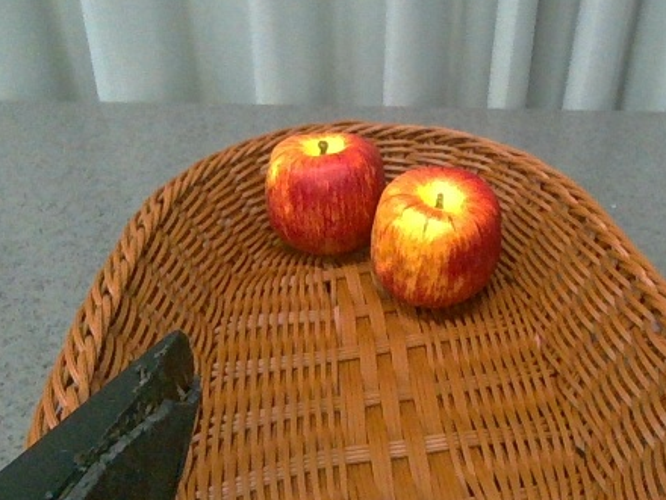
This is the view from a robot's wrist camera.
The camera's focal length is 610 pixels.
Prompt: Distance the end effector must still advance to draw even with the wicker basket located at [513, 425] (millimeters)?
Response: 101

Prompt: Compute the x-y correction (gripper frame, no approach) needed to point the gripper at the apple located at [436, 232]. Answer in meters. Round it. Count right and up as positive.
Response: 0.02, -0.08

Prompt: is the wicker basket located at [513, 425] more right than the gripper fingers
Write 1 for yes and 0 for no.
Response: 1

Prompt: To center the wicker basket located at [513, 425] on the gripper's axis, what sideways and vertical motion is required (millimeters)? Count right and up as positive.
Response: 48, -140

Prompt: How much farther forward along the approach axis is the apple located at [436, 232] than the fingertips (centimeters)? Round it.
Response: 17

